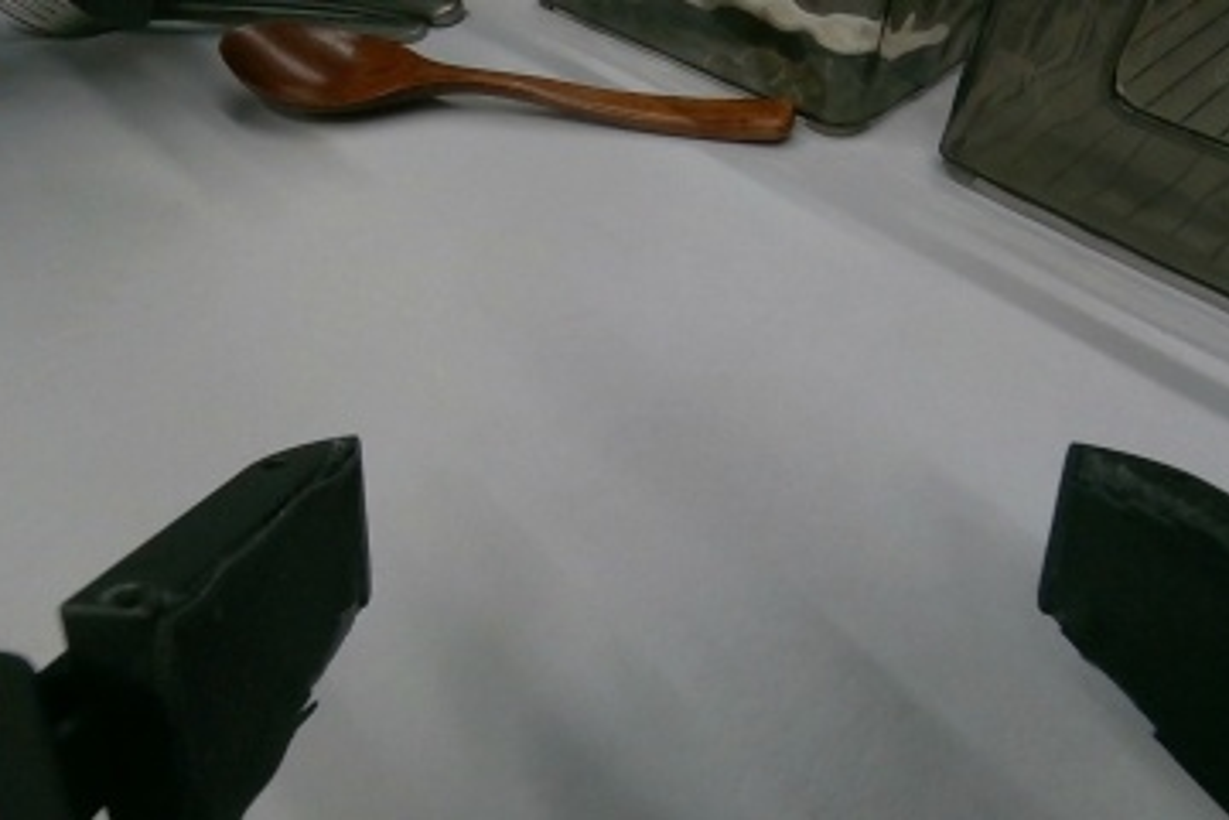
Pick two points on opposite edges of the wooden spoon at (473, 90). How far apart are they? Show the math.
Real size ≈ 17.7 cm
Endpoints: (222, 57), (787, 132)
Size in the image = √((787 - 222)² + (132 - 57)²) = 570 px
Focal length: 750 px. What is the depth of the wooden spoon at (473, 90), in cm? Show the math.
Depth = focal length · real size / size in the image = 750 · 17.7 / 570 = 23.3 cm
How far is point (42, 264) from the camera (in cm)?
20.0
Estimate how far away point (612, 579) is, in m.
0.13
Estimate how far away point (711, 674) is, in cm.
11.9
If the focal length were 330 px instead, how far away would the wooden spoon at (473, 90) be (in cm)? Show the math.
Depth = focal length · real size / size in the image = 330 · 17.7 / 570 = 10.2 cm
